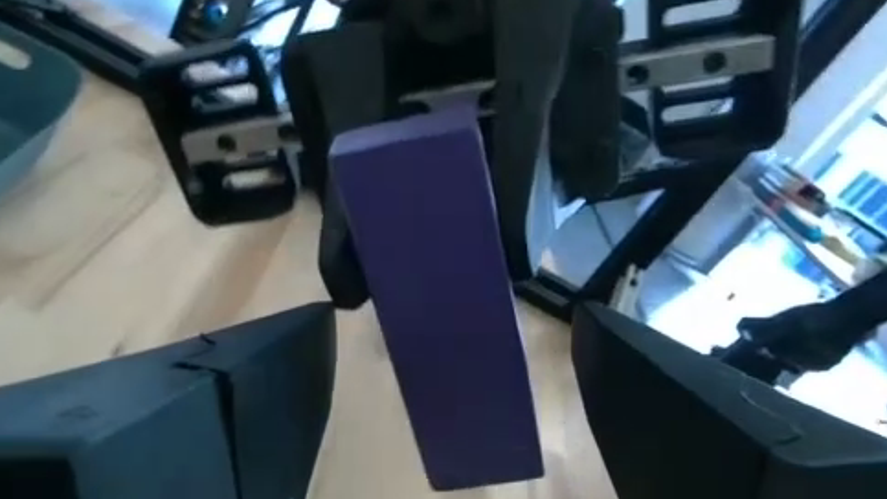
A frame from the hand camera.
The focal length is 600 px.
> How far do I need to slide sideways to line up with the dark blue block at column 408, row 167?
9 mm to the left.
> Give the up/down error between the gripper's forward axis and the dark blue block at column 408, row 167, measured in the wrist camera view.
31 mm up.
